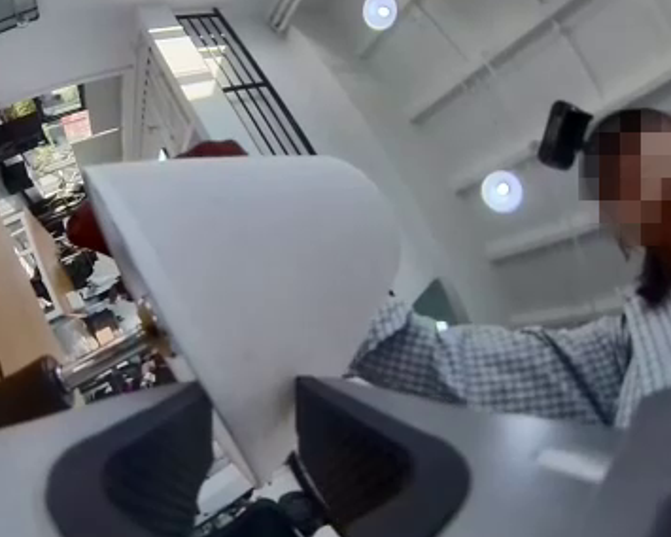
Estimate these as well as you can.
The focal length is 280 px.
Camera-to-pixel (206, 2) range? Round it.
263 cm

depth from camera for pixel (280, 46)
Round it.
349 cm

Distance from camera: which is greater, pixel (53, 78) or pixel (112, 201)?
pixel (53, 78)

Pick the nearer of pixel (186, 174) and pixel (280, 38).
pixel (186, 174)

